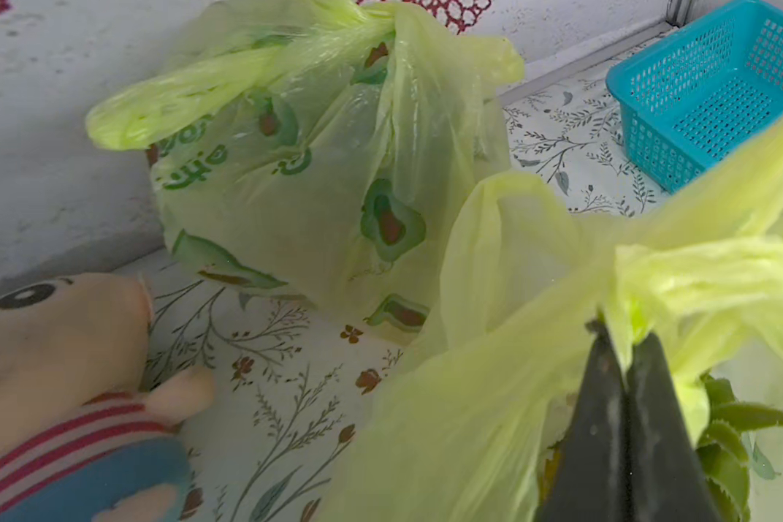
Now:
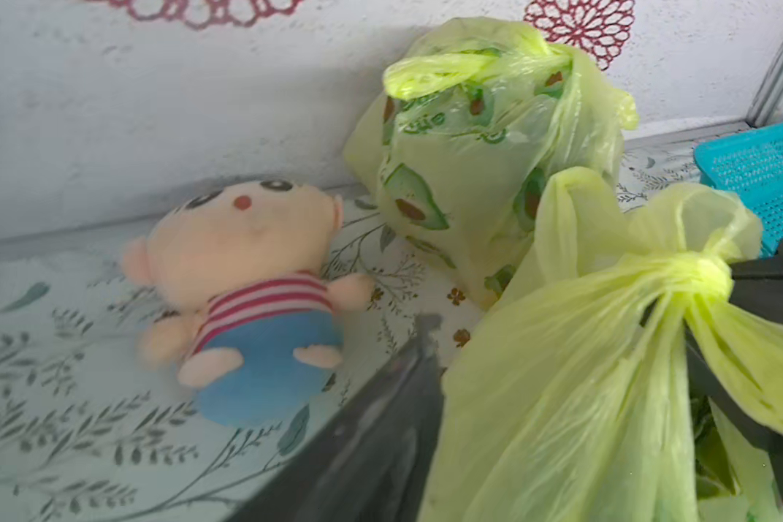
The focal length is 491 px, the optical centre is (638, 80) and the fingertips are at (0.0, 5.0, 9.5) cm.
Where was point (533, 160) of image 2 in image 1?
[368, 173]
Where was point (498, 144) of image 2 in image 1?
[303, 171]
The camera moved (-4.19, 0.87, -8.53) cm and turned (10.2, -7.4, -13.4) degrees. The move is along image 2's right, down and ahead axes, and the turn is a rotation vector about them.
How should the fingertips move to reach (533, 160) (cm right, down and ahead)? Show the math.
In image 1: (368, 173)
Lens distortion: small
Without the rotation = (368, 173) rotated by (-10.2, 7.4, 13.4) degrees = (413, 200)
Parallax in x = 413 - 533 = -120 px
Pixels from centre = 413 - 638 = -225 px
Depth = (focal length · move right - pixels from centre · move ahead) / parallax = (491 · (-4.19) - (-225) · (-8.53)) / (-120) = (-2057.29 - 1919.25) / (-120) = -3976.54 / (-120) = 33.1 cm
Right of the camera ≈ -7.1 cm
Down from the camera ≈ 5.0 cm
From the fingertips = (right, down, depth) - fingertips = (-7.1, 5.0, 33.1) - (0.0, 5.0, 9.5) = (-7.1, 0.0, 23.6) cm
Between the fingers? no
